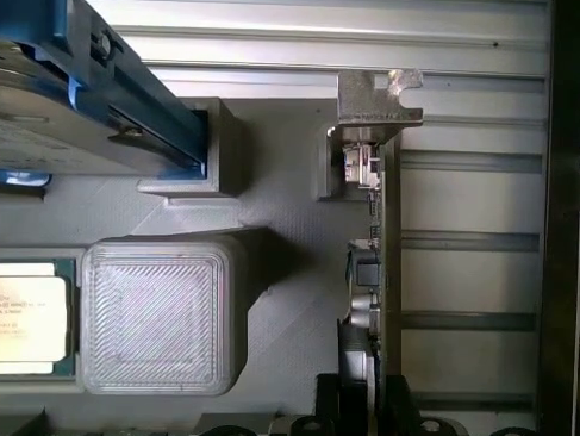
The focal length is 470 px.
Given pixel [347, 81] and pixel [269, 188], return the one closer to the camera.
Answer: pixel [347, 81]
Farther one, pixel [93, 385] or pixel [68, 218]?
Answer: pixel [68, 218]
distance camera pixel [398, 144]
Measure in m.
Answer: 0.229 m
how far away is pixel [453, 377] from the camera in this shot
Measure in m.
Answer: 0.228 m
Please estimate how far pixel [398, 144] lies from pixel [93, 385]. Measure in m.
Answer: 0.181 m
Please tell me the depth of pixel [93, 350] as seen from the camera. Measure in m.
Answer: 0.087 m
